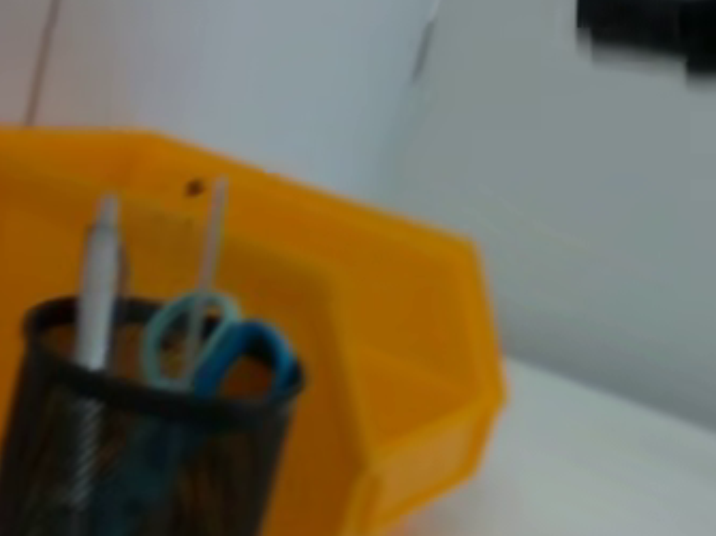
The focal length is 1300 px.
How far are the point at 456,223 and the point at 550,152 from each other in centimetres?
8.7

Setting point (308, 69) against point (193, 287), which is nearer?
point (193, 287)

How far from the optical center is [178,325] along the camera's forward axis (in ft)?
1.346

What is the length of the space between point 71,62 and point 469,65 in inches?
15.61

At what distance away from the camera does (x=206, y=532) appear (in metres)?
0.361

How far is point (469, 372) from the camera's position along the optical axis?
56.5 cm

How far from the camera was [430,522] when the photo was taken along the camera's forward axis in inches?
22.63

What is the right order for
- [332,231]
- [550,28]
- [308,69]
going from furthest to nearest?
[550,28] → [308,69] → [332,231]

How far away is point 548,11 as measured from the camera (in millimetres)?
893

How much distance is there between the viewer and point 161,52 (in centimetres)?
64.3

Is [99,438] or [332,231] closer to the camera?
[99,438]

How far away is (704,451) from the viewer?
0.788m

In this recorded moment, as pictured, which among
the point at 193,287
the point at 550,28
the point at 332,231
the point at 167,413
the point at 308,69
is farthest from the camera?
the point at 550,28

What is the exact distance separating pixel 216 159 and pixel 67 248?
5.22 inches

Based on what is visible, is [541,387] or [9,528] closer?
[9,528]

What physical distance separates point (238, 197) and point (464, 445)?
160 millimetres

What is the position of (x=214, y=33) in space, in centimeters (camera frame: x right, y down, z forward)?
(-7.4, -12.2, 67.8)

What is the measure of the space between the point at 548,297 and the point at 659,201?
104 mm

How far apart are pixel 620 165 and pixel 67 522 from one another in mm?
608

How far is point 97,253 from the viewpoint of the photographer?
377 millimetres

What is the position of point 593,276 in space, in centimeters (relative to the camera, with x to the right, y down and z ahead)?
(16.4, 0.6, 90.4)

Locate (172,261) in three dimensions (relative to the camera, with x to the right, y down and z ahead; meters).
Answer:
(-0.067, -0.002, 0.475)

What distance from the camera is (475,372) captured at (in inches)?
22.21
